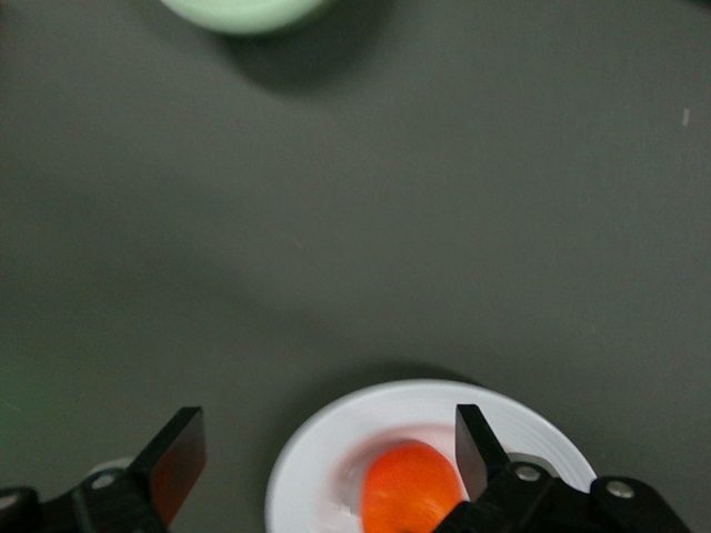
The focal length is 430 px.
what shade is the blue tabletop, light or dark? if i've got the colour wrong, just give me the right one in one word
grey
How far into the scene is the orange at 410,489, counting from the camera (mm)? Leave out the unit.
251
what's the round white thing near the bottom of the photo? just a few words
a white plate or dish
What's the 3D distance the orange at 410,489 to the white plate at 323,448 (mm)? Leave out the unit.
60
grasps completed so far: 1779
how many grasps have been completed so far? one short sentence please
1779 grasps have been completed so far.
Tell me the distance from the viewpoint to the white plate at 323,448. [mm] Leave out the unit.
276
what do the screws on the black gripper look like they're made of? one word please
metal
